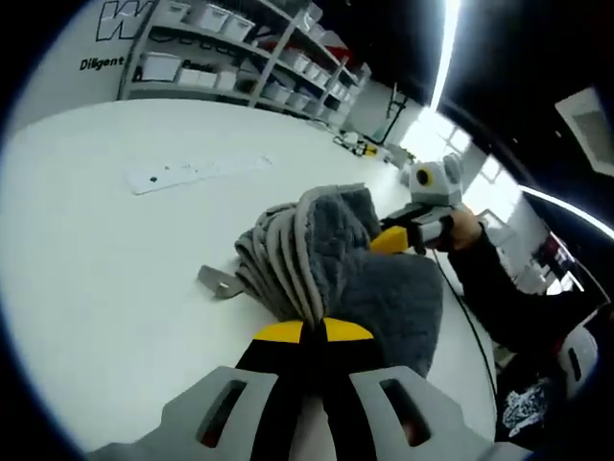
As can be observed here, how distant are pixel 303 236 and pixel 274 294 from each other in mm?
47

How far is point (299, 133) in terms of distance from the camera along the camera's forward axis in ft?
2.663

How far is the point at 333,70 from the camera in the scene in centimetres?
300.0

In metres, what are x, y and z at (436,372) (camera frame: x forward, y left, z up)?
(0.156, -0.143, -0.161)

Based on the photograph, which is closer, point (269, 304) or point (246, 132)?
point (269, 304)

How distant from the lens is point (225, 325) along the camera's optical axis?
0.402 feet

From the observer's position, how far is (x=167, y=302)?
11.1 cm

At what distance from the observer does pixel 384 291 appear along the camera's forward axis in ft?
0.473

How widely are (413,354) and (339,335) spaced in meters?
0.065

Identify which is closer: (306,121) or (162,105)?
(162,105)

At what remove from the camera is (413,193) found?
292 millimetres

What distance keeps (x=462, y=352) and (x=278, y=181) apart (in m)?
0.408

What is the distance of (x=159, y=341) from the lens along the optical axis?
3.43 inches

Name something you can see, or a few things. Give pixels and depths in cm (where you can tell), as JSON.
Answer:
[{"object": "broad white bench", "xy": [86, 250]}, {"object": "grey quilted plush towel", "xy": [326, 259], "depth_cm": 13.6}, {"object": "flat white strip", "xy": [197, 171], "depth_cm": 24.7}]

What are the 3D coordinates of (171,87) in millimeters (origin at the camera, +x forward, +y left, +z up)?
(1183, 1275, 1297)

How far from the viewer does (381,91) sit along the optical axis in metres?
4.389

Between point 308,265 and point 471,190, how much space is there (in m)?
6.217

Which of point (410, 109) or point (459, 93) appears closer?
point (459, 93)
